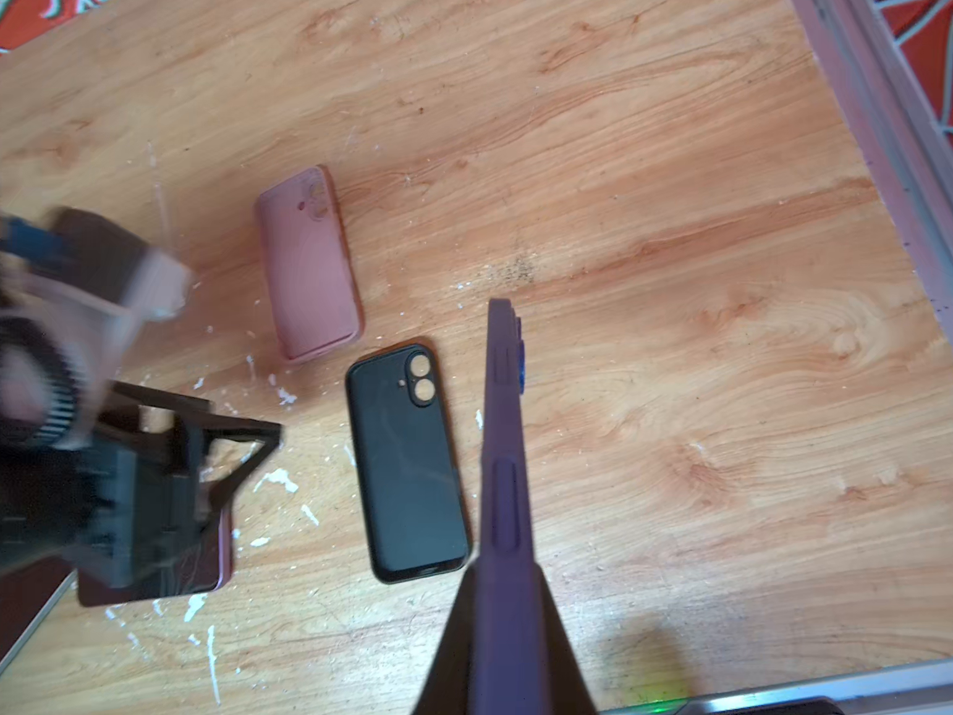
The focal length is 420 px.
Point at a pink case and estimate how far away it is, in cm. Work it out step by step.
Position in the image: (308, 265)
Endpoints: (286, 179), (326, 351)
Span in pixels = sqrt((326 - 286)^2 + (351 - 179)^2) = 177 px
Actual span: about 15.5 cm
Depth = focal length * actual span / span in pixels = 420 * 15.5 / 177 = 36.8 cm
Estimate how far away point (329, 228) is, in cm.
35.2
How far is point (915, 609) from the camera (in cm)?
23.1
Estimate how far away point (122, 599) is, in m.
0.335
